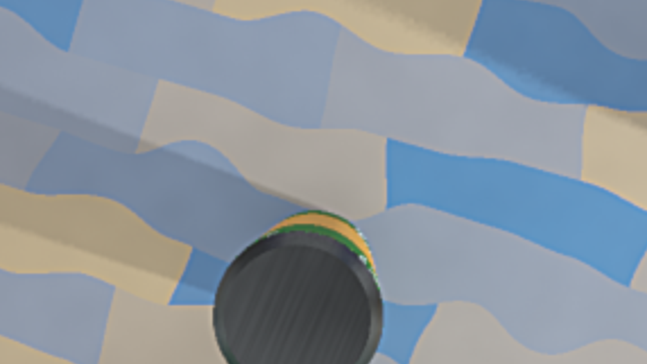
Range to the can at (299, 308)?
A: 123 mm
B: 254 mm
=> B
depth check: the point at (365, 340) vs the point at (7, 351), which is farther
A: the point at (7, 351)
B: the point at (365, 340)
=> A
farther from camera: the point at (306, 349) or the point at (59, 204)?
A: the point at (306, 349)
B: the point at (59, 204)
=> B
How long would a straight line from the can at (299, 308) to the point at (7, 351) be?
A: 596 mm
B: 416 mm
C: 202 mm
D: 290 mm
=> C
